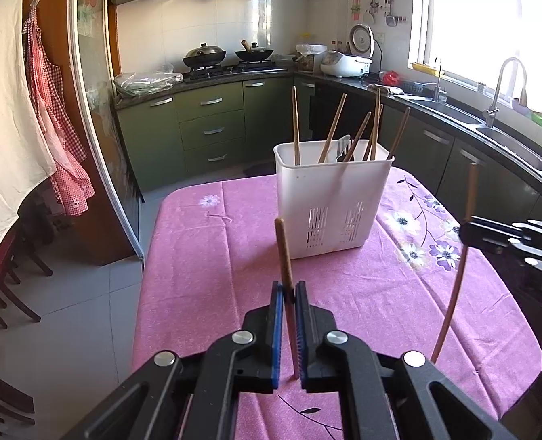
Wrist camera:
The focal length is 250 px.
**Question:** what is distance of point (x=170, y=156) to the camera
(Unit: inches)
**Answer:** Somewhere near 65 in.

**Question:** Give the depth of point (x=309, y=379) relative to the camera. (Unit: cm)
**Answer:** It's 6 cm away.

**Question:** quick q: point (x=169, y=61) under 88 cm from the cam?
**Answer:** no

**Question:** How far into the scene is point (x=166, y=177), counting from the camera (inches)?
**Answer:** It's about 69 in away.

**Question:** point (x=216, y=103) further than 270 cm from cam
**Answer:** no

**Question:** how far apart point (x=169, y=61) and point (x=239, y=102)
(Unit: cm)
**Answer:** About 78 cm apart.

